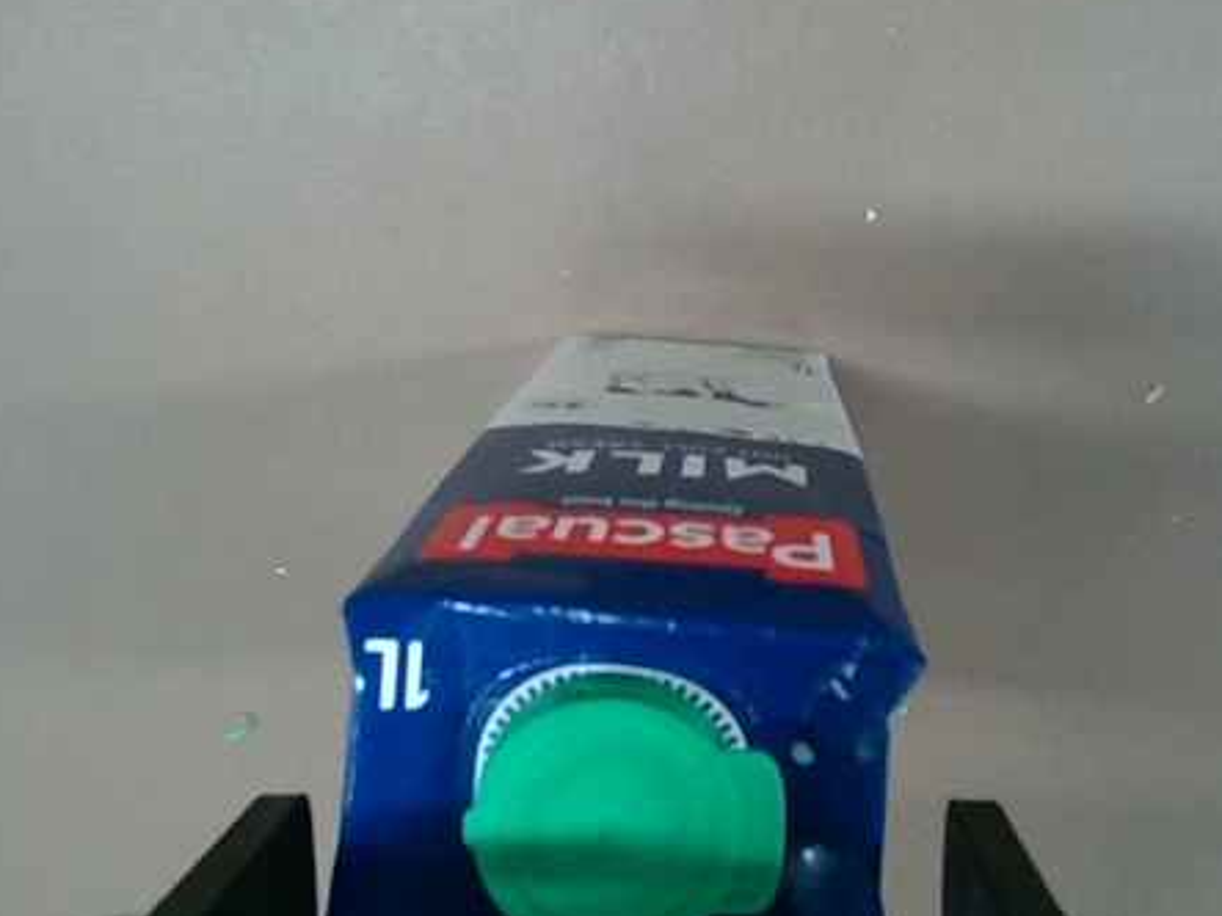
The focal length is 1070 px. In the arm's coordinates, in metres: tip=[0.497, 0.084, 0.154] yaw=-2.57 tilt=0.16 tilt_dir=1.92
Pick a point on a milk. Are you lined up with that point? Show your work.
Milk: pixel (630, 558)
Where the gripper would land: (628, 863)
Gap right in the picture ≈ 0.003 m
Gap up in the picture ≈ 0.054 m
Picture right, in the arm's axes = (cos(yaw), sin(yaw)) = (cos(-2.57), sin(-2.57)) = (-0.841, -0.541)
Picture up, in the arm's axes = (-sin(yaw), cos(yaw)) = (0.541, -0.841)
Move = gap right * picture right + gap up * picture up = 0.003 * (-0.841, -0.541) + 0.054 * (0.541, -0.841) = (0.027, -0.047) m
New position = tip + move = (0.497, 0.084) + (0.027, -0.047) = (0.524, 0.037) m
Length of the move = sqrt(0.027^2 + (-0.047)^2) = 0.054 m
Lined up (within 0.02 m)? 0.054 >= 0.02, so no
